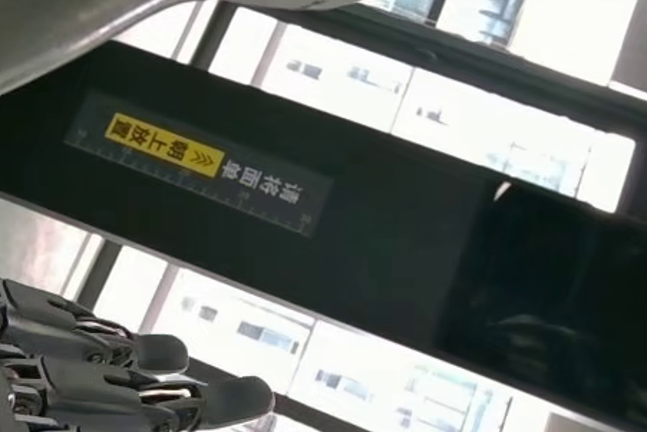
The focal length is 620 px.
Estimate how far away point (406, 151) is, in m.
0.438
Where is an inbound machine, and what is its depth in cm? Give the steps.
Location: (438, 251)
Edges: (388, 338), (456, 158)
Span in the image = sqrt((456 - 388)^2 + (338 - 158)^2) = 192 px
Actual span: about 13.6 cm
Distance = focal length * actual span / span in the image = 620 * 13.6 / 192 = 43.9 cm
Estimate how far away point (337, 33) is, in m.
2.640
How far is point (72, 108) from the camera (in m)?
0.465
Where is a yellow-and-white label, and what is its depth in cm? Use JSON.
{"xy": [208, 165], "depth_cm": 44.9}
